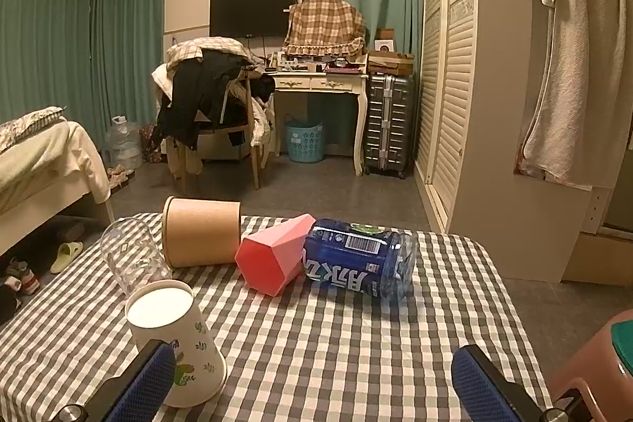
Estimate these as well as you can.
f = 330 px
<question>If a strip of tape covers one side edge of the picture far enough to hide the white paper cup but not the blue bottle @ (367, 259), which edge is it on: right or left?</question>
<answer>Left</answer>
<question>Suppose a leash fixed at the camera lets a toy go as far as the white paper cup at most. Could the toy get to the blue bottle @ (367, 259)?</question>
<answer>No</answer>
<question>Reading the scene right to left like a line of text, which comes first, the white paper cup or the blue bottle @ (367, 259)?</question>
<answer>The blue bottle</answer>
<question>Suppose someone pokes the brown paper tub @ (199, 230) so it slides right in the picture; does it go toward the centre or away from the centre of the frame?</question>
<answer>Toward the centre</answer>
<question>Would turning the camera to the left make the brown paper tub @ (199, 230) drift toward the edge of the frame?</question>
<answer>No</answer>
